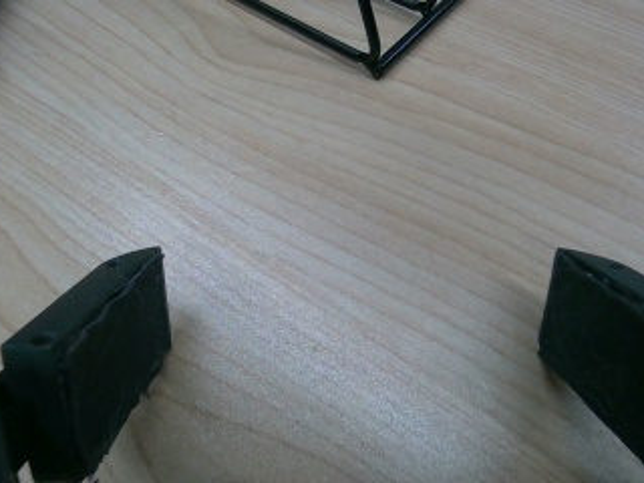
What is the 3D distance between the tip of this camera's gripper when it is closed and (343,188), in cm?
2.2

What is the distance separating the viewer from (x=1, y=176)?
0.12 m

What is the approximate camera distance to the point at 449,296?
0.10 metres

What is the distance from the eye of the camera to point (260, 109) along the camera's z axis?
13.2 cm

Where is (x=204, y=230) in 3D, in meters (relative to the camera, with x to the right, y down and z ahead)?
(-0.031, -0.003, 0.113)

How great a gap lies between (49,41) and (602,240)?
183 mm

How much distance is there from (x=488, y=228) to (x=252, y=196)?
0.06 meters

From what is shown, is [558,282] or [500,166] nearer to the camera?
[558,282]

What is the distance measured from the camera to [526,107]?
0.435 feet

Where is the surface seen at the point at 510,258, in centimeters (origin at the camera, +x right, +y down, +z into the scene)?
(4.7, 0.4, 10.9)

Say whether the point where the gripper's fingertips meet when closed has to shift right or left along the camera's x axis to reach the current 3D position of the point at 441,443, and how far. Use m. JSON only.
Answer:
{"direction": "right", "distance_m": 0.017}

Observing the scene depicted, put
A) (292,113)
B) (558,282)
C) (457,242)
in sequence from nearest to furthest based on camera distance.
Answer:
(558,282) < (457,242) < (292,113)

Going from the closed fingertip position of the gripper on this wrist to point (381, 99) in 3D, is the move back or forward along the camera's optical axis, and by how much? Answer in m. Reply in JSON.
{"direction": "forward", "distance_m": 0.022}

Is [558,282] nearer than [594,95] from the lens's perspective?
Yes

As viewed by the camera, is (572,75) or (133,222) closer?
(133,222)

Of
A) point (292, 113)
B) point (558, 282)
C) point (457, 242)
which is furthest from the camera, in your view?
point (292, 113)

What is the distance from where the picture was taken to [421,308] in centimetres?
10.3

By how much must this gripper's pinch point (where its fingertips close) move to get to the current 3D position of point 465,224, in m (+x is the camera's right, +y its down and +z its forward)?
(0.030, -0.011, 0.001)

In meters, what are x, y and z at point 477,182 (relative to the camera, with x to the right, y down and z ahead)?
(0.042, -0.016, 0.120)

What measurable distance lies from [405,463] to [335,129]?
89mm

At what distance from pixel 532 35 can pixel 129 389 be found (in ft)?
0.52

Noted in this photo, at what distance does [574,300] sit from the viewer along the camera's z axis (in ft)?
0.25

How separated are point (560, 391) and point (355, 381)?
0.04m

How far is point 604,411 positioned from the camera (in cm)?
7.2

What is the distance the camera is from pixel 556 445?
0.294 ft

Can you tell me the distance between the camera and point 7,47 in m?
0.15

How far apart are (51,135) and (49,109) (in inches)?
0.44
